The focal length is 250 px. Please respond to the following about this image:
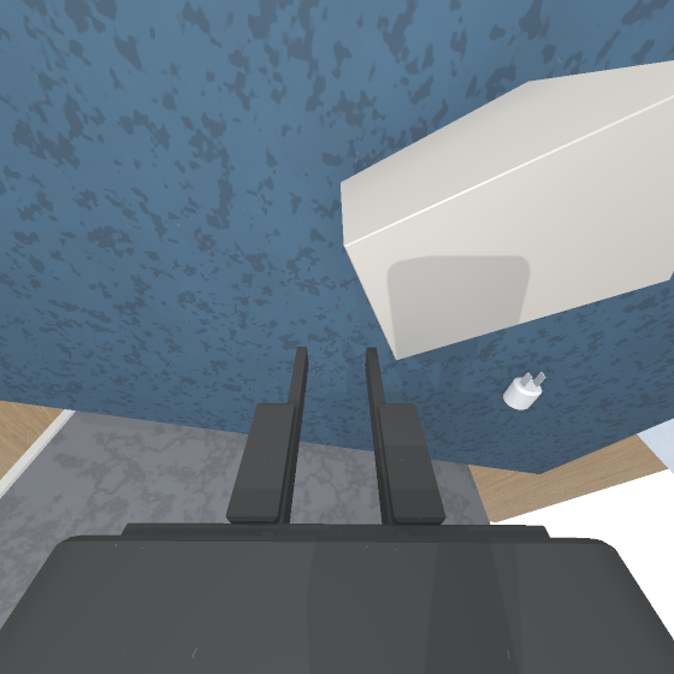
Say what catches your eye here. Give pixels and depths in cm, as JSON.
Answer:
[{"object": "charger", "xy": [524, 391], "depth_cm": 24.7}, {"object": "block", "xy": [519, 208], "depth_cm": 6.9}]

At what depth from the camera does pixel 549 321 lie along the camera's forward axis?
211 millimetres

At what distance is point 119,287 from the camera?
7.38 inches

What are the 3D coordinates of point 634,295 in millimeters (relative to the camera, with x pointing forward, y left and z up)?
(193, -232, 32)

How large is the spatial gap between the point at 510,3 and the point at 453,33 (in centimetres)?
2.2

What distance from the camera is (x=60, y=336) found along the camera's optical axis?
0.726 feet

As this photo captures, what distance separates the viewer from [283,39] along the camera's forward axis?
10.6cm

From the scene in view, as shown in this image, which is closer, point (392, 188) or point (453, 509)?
point (392, 188)

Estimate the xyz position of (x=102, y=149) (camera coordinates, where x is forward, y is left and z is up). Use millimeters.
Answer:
(131, 124, 99)

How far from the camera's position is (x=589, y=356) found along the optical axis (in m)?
0.24

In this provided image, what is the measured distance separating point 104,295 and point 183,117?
14.7cm

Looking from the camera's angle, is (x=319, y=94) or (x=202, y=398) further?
(x=202, y=398)

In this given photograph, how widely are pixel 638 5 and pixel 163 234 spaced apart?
25.1cm

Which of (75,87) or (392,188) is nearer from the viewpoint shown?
(392,188)

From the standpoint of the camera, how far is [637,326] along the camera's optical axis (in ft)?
0.70

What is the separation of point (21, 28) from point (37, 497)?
0.54m

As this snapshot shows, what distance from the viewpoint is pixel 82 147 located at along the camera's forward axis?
0.429 ft

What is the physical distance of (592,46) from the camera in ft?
0.35
